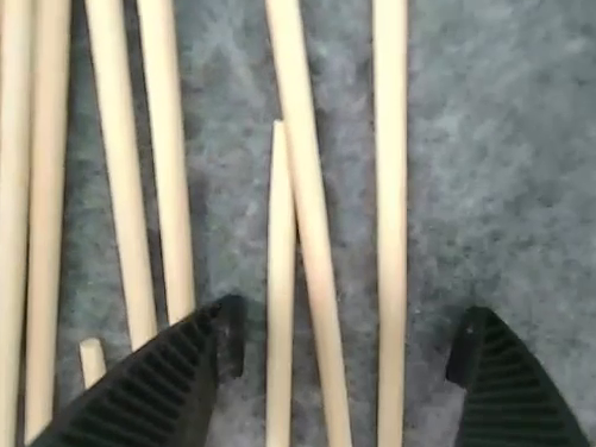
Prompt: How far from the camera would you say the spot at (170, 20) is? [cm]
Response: 9.5 centimetres

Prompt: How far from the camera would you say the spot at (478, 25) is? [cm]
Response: 10.1 centimetres

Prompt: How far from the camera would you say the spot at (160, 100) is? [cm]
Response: 9.8 centimetres

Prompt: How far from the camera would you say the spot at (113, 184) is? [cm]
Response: 10.4 centimetres

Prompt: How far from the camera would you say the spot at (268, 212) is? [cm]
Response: 11.1 centimetres

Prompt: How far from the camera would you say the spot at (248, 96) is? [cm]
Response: 10.2 centimetres

